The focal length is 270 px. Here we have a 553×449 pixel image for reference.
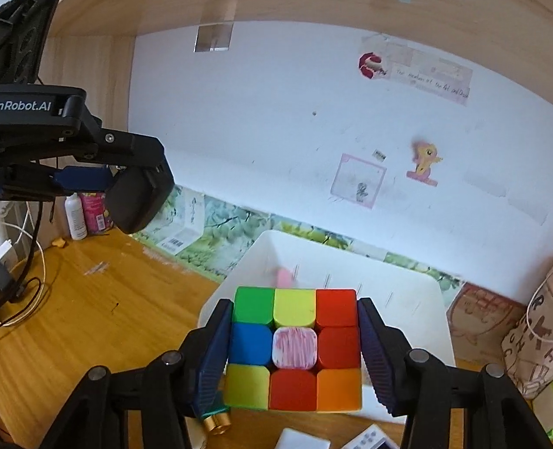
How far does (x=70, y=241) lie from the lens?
48.0cm

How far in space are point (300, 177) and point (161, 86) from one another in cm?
36.3

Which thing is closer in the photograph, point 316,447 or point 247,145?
point 316,447

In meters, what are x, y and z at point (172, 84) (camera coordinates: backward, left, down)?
(-0.471, 0.217, -0.287)

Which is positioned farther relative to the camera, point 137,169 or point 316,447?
point 316,447

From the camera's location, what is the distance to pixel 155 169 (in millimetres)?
142

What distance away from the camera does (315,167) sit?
42.0cm

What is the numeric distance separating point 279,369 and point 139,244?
0.51 meters

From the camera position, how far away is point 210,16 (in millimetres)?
374

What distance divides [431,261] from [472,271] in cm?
8.0

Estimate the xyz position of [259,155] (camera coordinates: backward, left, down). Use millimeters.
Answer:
(-454, 31, -118)

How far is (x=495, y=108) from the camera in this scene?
0.26 m

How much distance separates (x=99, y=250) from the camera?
0.47 metres

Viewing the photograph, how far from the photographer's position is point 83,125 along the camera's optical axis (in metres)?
0.09

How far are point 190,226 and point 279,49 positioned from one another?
0.41m

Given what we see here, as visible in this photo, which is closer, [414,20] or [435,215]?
[414,20]

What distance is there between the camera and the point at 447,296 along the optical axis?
39.2cm

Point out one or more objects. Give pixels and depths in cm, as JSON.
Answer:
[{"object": "white bin", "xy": [423, 297], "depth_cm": 40.2}, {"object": "multicoloured puzzle cube", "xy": [294, 345], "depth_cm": 9.8}]
